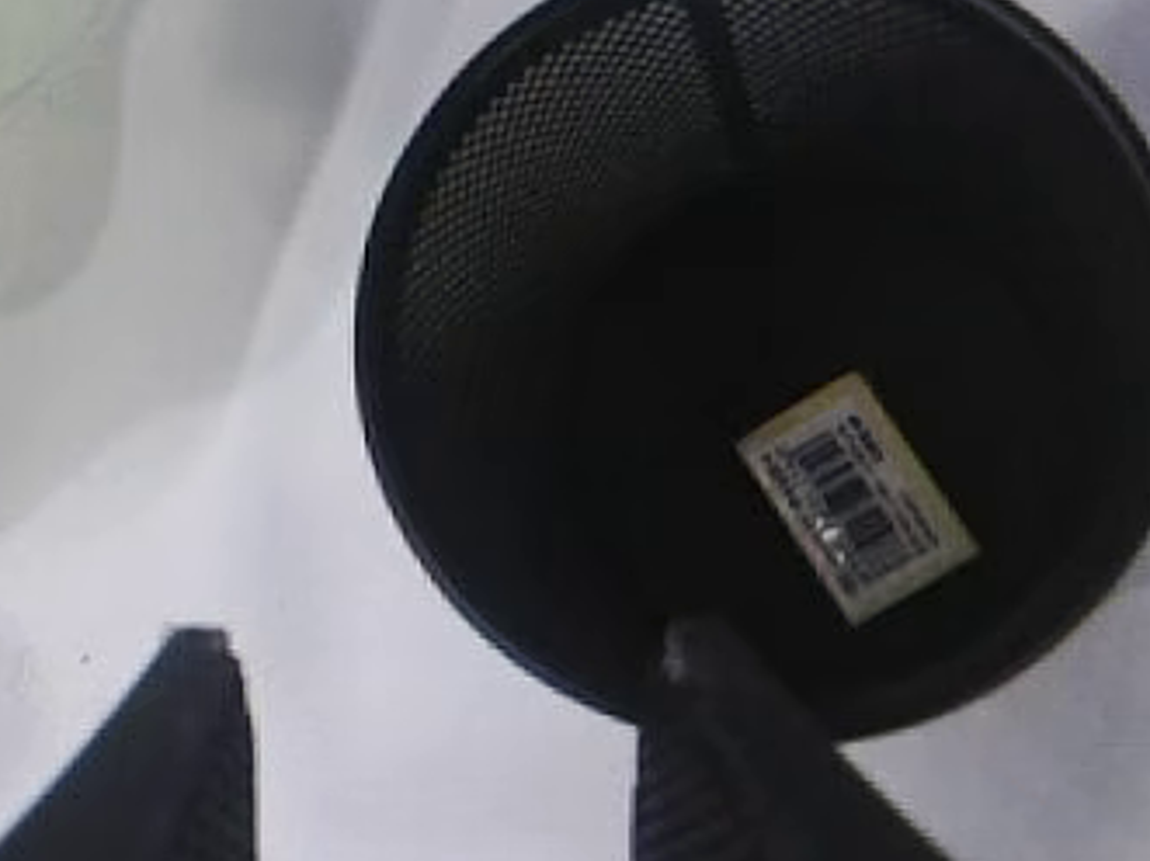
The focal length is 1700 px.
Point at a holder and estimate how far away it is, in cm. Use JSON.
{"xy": [547, 175], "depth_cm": 21.3}
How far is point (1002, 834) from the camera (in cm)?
25.1
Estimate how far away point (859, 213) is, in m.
0.263
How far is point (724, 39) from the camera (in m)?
0.194
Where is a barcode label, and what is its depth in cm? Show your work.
Position in the image: (856, 498)
Endpoints: (794, 408), (917, 593)
Apparent span = sqrt((917 - 794)^2 + (593 - 408)^2) = 222 px
True span: about 3.3 cm
Depth = focal length * true span / apparent span = 1700 * 3.3 / 222 = 25.3 cm
